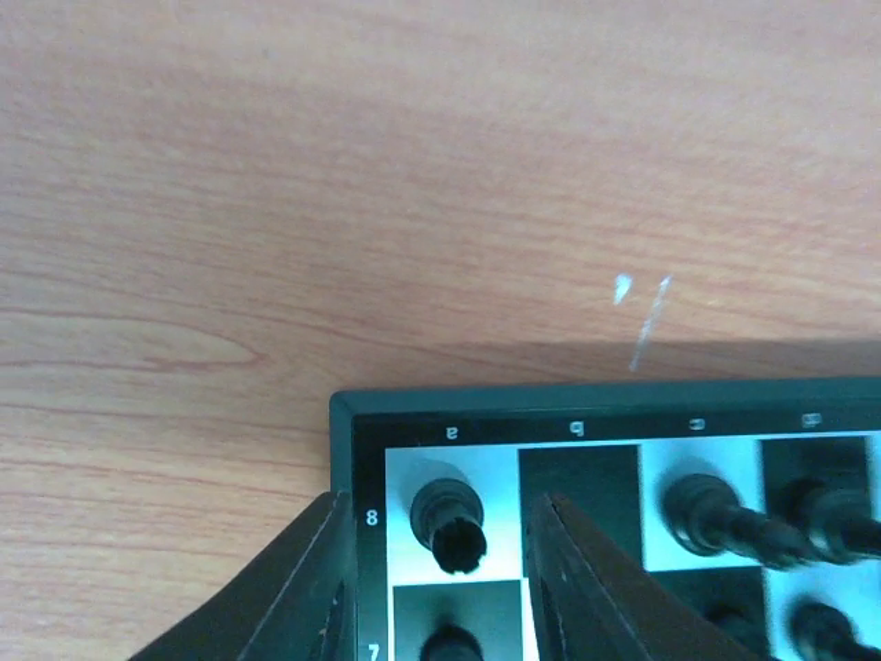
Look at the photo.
The gap from the gripper tips to the corner rook seen at (448, 525) is around 0.5 inches.
